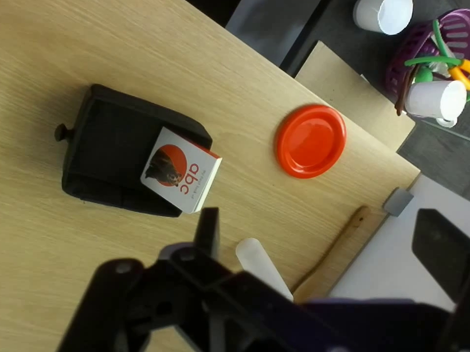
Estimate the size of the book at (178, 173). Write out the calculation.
Actual span ≈ 9.3 cm
Edge pixels: (165, 199), (194, 144)
Span in the image = √((194 − 165)² + (199 − 144)²) = 62 px
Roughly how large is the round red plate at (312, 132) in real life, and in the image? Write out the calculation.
Actual span ≈ 13.3 cm
Edge pixels: (311, 105), (311, 177)
Span in the image = 177 − 105 = 72 px
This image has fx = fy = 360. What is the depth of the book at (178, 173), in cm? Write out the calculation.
Distance = focal length × actual span ÷ span in the image = 360 × 9.3 ÷ 62 = 54.0 cm
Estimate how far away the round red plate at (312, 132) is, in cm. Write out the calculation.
Distance = focal length × actual span ÷ span in the image = 360 × 13.3 ÷ 72 = 66.5 cm
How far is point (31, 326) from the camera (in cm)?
61.2
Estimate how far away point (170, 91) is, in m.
0.518
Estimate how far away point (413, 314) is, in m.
0.092
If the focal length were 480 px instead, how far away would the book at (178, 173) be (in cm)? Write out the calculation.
Distance = focal length × actual span ÷ span in the image = 480 × 9.3 ÷ 62 = 72.0 cm
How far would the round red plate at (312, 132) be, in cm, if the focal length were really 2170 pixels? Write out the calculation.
Distance = focal length × actual span ÷ span in the image = 2170 × 13.3 ÷ 72 = 400.8 cm
